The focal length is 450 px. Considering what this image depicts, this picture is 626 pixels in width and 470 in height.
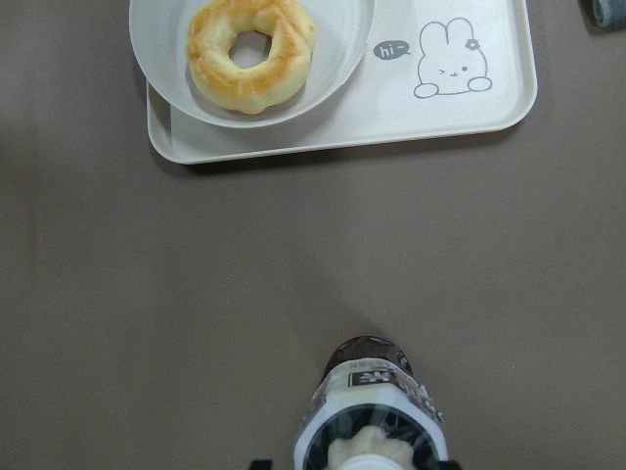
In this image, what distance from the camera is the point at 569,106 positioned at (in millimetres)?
345

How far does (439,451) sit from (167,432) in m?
0.256

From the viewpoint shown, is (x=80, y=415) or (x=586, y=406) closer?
(x=586, y=406)

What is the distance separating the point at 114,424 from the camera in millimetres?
362

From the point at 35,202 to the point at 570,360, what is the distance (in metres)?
0.448

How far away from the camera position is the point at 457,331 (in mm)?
338

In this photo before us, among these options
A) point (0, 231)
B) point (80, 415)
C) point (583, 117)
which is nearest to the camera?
point (583, 117)

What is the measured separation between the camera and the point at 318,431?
0.179 meters

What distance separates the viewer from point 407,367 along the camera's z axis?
0.318 meters

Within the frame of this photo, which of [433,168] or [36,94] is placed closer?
[433,168]

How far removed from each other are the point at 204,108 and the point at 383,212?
168mm

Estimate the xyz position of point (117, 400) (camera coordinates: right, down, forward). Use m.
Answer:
(-0.158, 0.135, 0.364)

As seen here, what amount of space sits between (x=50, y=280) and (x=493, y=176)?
0.372 meters

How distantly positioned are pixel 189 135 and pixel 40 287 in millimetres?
180

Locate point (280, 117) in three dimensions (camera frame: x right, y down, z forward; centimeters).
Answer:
(-2.7, -9.2, 35.9)

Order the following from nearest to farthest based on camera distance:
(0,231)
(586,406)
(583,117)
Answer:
(586,406) < (583,117) < (0,231)

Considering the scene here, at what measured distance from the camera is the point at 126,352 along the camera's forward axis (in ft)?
1.204

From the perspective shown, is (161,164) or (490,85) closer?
(490,85)

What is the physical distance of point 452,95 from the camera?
13.97 inches

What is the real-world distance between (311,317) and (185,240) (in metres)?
0.121

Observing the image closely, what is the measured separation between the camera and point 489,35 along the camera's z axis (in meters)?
0.356

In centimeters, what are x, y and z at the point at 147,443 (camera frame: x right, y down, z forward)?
(-13.2, 16.6, 35.7)

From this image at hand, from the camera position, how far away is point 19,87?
406 mm
